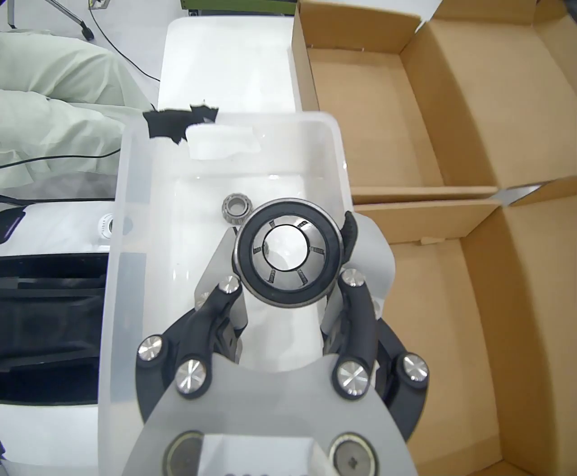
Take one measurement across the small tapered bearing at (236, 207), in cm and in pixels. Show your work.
Real size ~ 3.8 cm
Edges: (226, 220), (246, 196)
Size in pixels = sqrt((246 - 226)**2 + (220 - 196)**2) = 31 px
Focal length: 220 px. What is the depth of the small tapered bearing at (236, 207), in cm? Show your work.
Distance = focal length * real size / size in pixels = 220 * 3.8 / 31 = 27.0 cm
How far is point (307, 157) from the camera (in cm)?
26.1
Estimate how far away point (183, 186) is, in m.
0.28
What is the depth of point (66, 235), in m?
0.46
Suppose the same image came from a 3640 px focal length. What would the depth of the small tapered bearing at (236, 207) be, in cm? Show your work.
Distance = focal length * real size / size in pixels = 3640 * 3.8 / 31 = 446.2 cm
